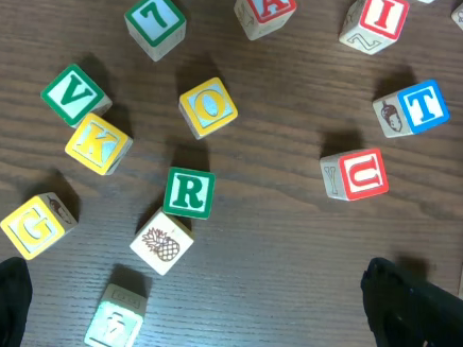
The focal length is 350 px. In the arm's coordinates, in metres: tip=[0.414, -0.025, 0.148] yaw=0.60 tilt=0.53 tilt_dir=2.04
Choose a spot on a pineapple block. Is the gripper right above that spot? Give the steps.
Pineapple block: pixel (164, 239)
Spot straight below the gripper: (176, 222)
Gap right in the image ≈ -0.008 m
Gap up in the image ≈ -0.010 m
Image right, in the arm's axes = (cos(yaw), sin(yaw)) = (cos(0.60), sin(0.60)) = (0.825, 0.565)
Image up, in the arm's axes = (-sin(yaw), cos(yaw)) = (-0.565, 0.825)
Move = gap right · image right + gap up · image up = -0.008 · (0.825, 0.565) + (-0.010) · (-0.565, 0.825) = (-0.001, -0.013) m
Goal = tip + move = (0.414, -0.025) + (-0.001, -0.013) = (0.413, -0.038) m
Distance to move = √((-0.001)² + (-0.013)²) = 0.013 m
Lined up (within 0.02 m)? 0.013 < 0.02, so yes
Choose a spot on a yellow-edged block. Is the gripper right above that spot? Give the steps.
Yellow-edged block: pixel (208, 109)
Spot straight below the gripper: (176, 222)
Gap right in the image ≈ 0.019 m
Gap up in the image ≈ 0.073 m
Image right, in the arm's axes = (cos(yaw), sin(yaw)) = (cos(0.60), sin(0.60)) = (0.825, 0.565)
Image up, in the arm's axes = (-sin(yaw), cos(yaw)) = (-0.565, 0.825)
Move = gap right · image right + gap up · image up = 0.019 · (0.825, 0.565) + 0.073 · (-0.565, 0.825) = (-0.026, 0.071) m
Goal = tip + move = (0.414, -0.025) + (-0.026, 0.071) = (0.388, 0.046) m
Distance to move = √((-0.026)² + 0.071²) = 0.076 m
Lined up (within 0.02 m)? 0.076 ≥ 0.02, so no
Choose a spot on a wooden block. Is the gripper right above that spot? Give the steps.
Wooden block: pixel (40, 221)
Spot straight below the gripper: (176, 222)
Gap right in the image ≈ -0.084 m
Gap up in the image ≈ 0.001 m
Image right, in the arm's axes = (cos(yaw), sin(yaw)) = (cos(0.60), sin(0.60)) = (0.825, 0.565)
Image up, in the arm's axes = (-sin(yaw), cos(yaw)) = (-0.565, 0.825)
Move = gap right · image right + gap up · image up = -0.084 · (0.825, 0.565) + 0.001 · (-0.565, 0.825) = (-0.070, -0.047) m
Goal = tip + move = (0.414, -0.025) + (-0.070, -0.047) = (0.344, -0.072) m
Distance to move = √((-0.070)² + (-0.047)²) = 0.084 m
Lined up (within 0.02 m)? 0.084 ≥ 0.02, so no
